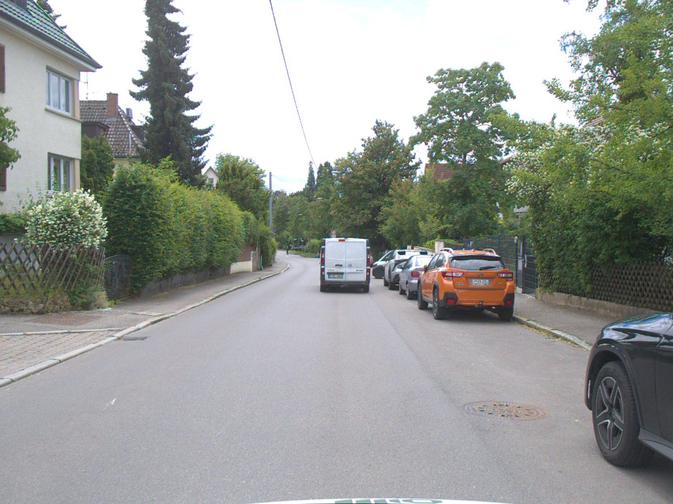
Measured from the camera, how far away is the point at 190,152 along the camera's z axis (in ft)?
113

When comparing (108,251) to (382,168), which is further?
(382,168)

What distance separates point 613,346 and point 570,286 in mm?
13015

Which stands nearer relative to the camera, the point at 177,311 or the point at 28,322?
the point at 28,322

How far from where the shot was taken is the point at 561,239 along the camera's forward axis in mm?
17354

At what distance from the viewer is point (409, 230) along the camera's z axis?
59212 mm

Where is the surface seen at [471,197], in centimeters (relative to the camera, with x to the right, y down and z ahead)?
(821, -318, 4110)

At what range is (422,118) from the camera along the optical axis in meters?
41.8

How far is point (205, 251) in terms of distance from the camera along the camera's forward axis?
26.9 m

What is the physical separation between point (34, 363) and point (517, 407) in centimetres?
674

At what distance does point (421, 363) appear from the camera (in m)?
9.37

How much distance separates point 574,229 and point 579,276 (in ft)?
4.14

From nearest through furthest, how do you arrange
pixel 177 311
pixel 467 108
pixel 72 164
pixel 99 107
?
pixel 177 311 < pixel 72 164 < pixel 467 108 < pixel 99 107

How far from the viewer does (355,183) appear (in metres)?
72.9

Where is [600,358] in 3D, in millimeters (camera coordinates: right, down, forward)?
(2090, 803, 5339)

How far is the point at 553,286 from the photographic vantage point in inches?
748

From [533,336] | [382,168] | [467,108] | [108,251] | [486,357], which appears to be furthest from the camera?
[382,168]

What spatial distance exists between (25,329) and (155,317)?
362 cm

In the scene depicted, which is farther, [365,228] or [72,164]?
[365,228]

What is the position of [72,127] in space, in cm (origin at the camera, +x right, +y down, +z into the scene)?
(-931, -420, 2425)

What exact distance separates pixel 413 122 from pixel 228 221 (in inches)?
646

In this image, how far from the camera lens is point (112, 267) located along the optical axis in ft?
64.7

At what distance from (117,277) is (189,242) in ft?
15.7
